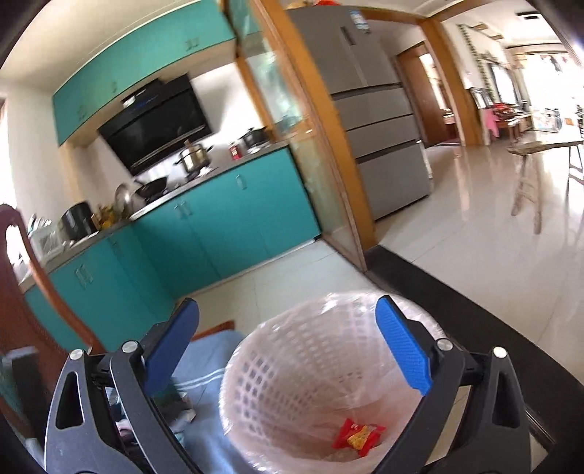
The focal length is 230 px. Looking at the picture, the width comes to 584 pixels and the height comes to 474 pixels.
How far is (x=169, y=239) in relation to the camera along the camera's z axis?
1455 mm

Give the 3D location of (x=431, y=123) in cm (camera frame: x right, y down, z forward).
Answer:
(263.7, -209.6, 317.0)

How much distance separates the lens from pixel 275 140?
177.4cm

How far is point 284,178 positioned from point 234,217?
1.446 ft

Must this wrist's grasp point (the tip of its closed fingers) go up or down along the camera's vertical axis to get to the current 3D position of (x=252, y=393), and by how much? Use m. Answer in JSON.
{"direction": "down", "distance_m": 0.187}

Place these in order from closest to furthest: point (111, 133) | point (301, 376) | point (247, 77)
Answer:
point (301, 376)
point (111, 133)
point (247, 77)

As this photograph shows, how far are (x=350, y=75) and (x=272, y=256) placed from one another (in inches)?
57.93

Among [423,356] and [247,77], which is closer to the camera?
[423,356]

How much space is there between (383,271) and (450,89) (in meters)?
3.550

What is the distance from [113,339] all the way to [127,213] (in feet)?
3.614

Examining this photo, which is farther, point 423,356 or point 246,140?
point 246,140

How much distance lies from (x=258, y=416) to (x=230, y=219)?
139.1 cm

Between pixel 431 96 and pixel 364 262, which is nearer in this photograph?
pixel 364 262

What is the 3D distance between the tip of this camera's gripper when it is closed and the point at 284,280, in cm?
128.9

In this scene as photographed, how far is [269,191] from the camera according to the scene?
1.532 m

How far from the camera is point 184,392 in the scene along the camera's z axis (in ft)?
0.957

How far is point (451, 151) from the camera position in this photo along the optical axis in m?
2.696

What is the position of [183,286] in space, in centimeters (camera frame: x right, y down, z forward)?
(-81.5, 38.9, 157.3)

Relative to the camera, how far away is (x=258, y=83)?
1.423 metres

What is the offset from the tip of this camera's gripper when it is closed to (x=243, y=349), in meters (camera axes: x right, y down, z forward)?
(-0.068, 0.130, 0.168)

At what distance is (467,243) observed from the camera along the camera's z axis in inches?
37.60

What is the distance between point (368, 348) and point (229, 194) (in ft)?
4.426

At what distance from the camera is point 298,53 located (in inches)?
36.04

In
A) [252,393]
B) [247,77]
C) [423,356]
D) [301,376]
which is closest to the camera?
[423,356]

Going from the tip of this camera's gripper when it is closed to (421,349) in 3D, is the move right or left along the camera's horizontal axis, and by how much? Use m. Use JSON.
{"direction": "right", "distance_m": 0.047}

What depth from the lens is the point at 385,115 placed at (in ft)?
4.502

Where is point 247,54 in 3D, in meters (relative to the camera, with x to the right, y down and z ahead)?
(-0.329, -1.430, 1.307)
